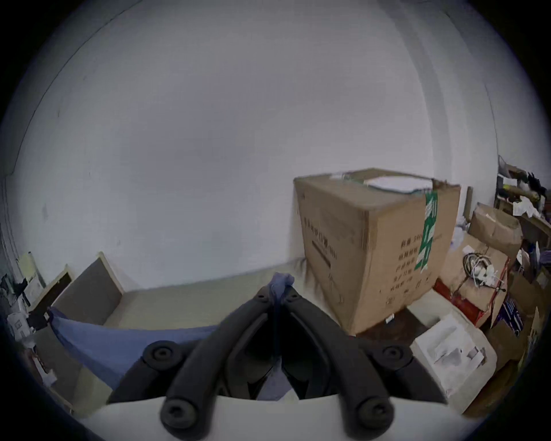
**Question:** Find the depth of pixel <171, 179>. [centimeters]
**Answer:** It's 74.5 centimeters away.

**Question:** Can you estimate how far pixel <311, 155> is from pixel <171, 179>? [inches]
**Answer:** 30.6 inches or so.

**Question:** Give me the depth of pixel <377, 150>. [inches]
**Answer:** 35.0 inches.

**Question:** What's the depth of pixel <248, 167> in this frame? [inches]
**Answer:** 31.8 inches.

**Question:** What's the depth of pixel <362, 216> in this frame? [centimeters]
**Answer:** I'd say 32.4 centimeters.

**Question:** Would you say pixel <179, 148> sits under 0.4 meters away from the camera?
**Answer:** No

